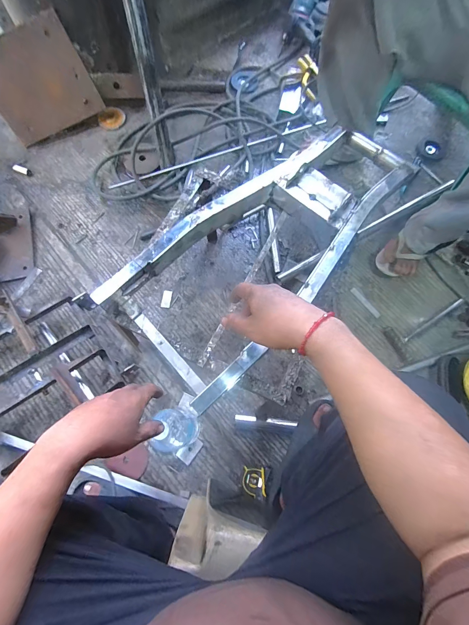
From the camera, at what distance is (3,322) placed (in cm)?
80.0

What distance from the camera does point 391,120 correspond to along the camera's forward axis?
107.3 cm

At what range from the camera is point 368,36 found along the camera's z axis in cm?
61.5

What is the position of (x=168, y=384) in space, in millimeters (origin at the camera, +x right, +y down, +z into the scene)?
(-174, 190, 798)

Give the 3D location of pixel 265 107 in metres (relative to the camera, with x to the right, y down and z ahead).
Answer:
(0.113, -0.739, 1.091)

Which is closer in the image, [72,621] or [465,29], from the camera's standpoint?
[72,621]

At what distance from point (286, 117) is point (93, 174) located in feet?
2.27

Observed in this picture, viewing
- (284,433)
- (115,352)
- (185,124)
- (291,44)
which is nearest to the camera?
(284,433)

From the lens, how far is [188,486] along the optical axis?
28.36 inches

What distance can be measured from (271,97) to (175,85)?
1.156 ft

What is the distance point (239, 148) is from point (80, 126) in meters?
0.55

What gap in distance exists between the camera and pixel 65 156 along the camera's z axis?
1039 millimetres

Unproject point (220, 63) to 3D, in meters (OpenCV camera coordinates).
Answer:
(-0.054, -0.937, 1.139)

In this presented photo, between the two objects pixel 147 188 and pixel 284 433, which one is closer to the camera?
pixel 284 433

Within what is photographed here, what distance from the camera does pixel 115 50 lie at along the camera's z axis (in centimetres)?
100.2

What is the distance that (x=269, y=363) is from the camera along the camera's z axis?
2.658 feet

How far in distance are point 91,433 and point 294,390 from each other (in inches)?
22.02

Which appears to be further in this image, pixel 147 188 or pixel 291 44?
pixel 291 44

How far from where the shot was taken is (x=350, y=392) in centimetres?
29.2

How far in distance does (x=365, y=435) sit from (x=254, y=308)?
172 millimetres

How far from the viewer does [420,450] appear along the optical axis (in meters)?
0.25

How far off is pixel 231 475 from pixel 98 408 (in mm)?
487

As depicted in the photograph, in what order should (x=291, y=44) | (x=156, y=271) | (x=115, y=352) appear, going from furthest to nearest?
(x=291, y=44) > (x=115, y=352) > (x=156, y=271)
